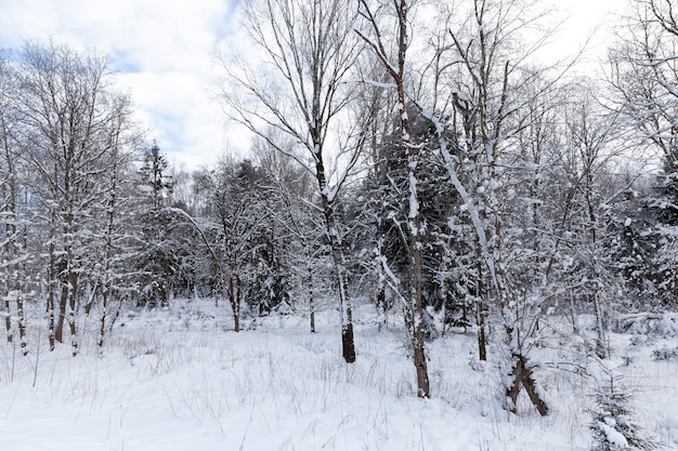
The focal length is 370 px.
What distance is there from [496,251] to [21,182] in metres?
14.1

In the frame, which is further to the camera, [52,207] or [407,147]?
[52,207]

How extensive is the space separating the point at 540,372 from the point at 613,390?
572 centimetres

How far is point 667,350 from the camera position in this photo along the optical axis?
1147cm

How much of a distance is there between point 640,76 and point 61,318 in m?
20.2

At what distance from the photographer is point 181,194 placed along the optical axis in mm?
44188

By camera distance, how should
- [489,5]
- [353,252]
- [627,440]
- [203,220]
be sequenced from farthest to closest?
[203,220]
[353,252]
[489,5]
[627,440]

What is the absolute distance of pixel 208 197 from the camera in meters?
23.1

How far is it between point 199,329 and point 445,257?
44.3ft

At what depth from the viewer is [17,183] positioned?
11.9 metres

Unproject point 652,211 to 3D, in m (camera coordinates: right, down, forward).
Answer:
(19.30, -0.87, 22.59)

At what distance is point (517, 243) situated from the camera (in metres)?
6.89

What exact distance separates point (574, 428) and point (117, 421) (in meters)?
6.50

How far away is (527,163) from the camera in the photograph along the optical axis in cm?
673

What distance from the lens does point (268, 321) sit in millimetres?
20922

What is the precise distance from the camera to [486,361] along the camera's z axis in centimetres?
1072

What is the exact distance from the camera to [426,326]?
14.0 m

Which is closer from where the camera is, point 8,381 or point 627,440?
point 627,440

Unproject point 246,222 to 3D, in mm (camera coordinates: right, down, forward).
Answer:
(-5196, -182, 20594)

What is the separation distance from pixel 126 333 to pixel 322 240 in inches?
373

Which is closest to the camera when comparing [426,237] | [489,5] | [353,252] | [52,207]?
[489,5]

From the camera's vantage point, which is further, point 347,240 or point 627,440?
point 347,240

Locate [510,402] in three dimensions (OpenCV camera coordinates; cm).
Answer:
(285, 295, 609)
